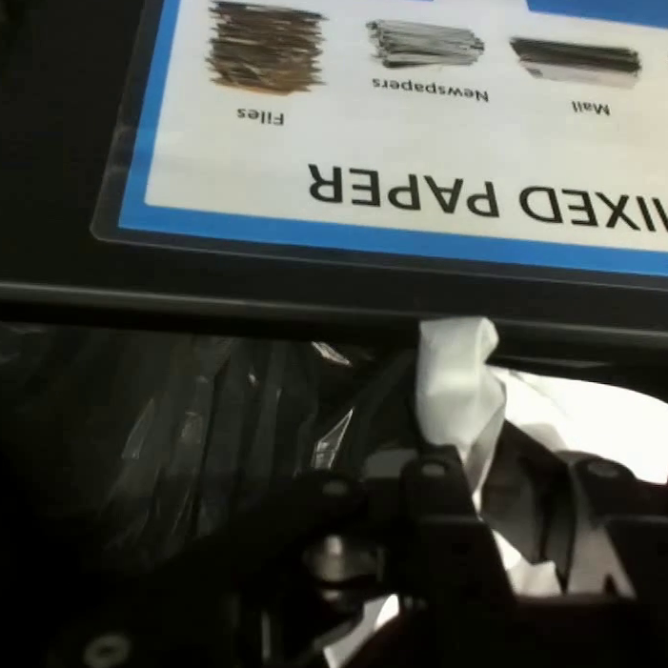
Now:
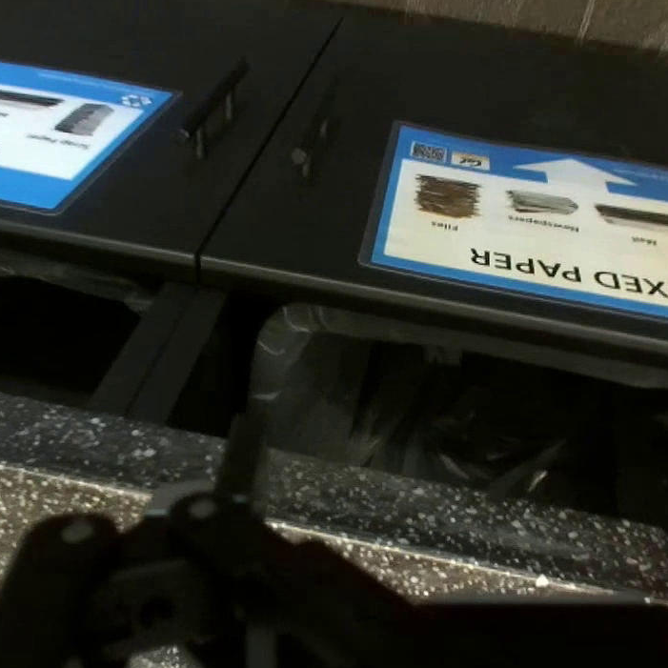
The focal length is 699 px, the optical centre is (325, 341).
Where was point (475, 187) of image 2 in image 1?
[314, 20]
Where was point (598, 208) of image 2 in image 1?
[516, 45]
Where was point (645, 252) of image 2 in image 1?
[595, 132]
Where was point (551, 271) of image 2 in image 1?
[448, 198]
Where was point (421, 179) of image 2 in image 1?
[219, 11]
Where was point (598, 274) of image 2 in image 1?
[526, 195]
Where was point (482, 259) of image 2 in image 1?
[330, 189]
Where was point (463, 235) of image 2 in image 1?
[295, 136]
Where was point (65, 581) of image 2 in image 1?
on the gripper
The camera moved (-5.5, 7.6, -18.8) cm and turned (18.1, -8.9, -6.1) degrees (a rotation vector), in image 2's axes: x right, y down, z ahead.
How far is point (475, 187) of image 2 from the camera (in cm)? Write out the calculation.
In image 1: (314, 20)
Lens distortion: small
With the camera's turn undone = (314, 20) rotated by (-18.1, 8.9, 6.1) degrees = (441, 264)
Parallax in y = 264 − 187 = 77 px
Pixels from centre = 264 − 341 = -77 px
Depth = (focal length × move down − pixels from centre × move ahead) ÷ parallax = (699 × 7.6 − (-77) × (-18.8)) ÷ 77 = (5312.4 − 1447.6) ÷ 77 = 3864.8 ÷ 77 = 50.2 cm
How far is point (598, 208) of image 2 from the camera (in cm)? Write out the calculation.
In image 1: (516, 45)
Lens distortion: small
With the camera's turn undone = (516, 45) rotated by (-18.1, 8.9, 6.1) degrees = (639, 299)
Parallax in y = 299 − 208 = 91 px
Pixels from centre = 299 − 341 = -42 px
Depth = (focal length × move down − pixels from centre × move ahead) ÷ parallax = (699 × 7.6 − (-42) × (-18.8)) ÷ 91 = (5312.4 − 789.6) ÷ 91 = 4522.8 ÷ 91 = 49.7 cm
